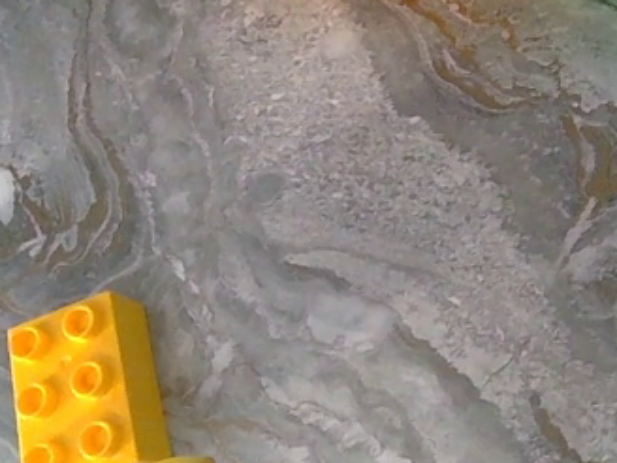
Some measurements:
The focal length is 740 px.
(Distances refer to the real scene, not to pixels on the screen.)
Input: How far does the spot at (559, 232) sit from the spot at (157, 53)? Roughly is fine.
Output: Around 15 centimetres
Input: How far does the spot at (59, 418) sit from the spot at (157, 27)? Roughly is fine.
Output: Around 14 centimetres
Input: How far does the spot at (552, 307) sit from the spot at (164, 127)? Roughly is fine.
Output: Around 14 centimetres
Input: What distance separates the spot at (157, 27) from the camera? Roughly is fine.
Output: Around 27 centimetres
